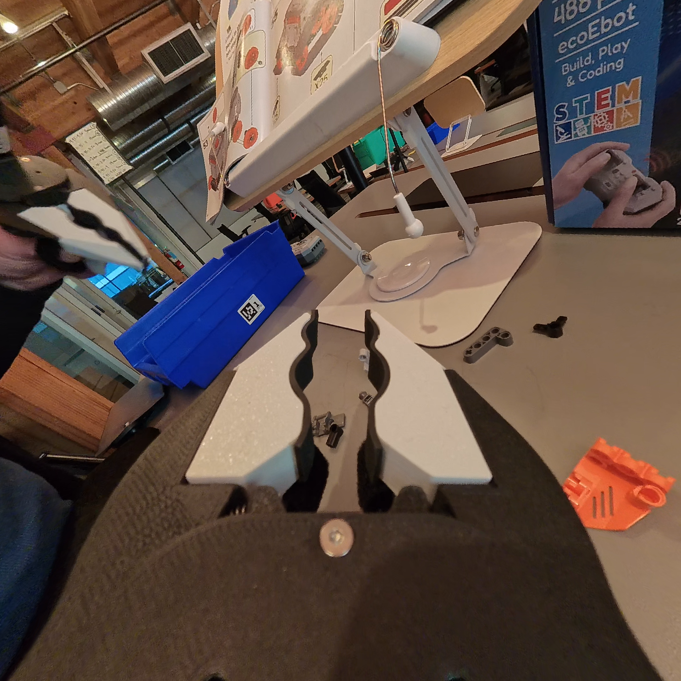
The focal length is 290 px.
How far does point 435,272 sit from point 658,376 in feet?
0.597

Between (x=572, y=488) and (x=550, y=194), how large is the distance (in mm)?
223

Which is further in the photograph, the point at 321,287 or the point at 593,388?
the point at 321,287

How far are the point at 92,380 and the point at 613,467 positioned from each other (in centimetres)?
470.1

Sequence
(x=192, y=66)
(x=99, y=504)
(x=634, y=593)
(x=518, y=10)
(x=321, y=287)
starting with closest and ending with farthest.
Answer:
(x=634, y=593)
(x=518, y=10)
(x=99, y=504)
(x=321, y=287)
(x=192, y=66)

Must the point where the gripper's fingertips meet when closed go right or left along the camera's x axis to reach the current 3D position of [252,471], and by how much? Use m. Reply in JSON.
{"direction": "left", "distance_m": 0.020}

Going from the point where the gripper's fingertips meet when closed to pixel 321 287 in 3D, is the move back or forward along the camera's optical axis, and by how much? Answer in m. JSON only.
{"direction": "forward", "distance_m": 0.290}

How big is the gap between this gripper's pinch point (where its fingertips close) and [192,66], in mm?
4726

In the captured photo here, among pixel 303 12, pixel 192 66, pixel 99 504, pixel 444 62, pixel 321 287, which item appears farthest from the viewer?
pixel 192 66

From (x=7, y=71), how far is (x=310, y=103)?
4860 mm

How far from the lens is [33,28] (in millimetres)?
2511

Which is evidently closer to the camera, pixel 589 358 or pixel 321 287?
pixel 589 358

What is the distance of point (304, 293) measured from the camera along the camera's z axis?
1.517ft

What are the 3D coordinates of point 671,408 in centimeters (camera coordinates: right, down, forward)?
(14.5, 3.0, 12.5)

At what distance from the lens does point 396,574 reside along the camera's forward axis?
0.045m

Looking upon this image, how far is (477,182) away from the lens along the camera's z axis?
0.413 metres

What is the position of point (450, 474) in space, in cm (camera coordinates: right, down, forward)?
(2.5, 3.0, 6.4)

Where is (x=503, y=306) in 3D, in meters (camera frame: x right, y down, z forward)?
(0.125, -0.026, 0.218)

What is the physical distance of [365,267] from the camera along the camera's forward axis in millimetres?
374

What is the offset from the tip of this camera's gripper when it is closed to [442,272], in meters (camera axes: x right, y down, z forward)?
(0.103, -0.055, 0.139)

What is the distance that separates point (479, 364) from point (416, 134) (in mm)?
162

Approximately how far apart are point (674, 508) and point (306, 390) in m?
0.232

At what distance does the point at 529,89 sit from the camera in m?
1.849

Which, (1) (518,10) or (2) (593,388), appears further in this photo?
(2) (593,388)

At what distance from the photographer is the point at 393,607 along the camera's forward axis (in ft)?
0.137

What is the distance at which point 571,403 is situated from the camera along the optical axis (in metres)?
0.148

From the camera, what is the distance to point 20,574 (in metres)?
0.217
